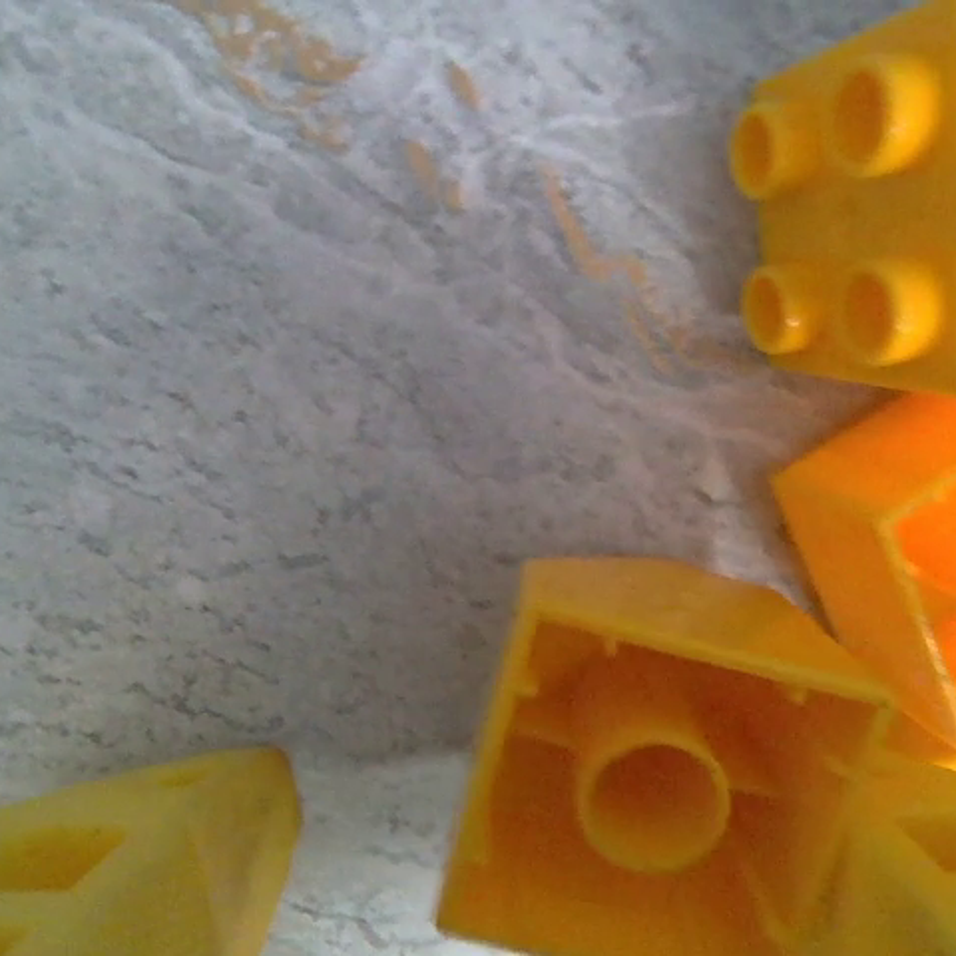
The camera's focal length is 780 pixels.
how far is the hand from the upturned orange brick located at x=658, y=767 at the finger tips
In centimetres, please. about 2.0 cm
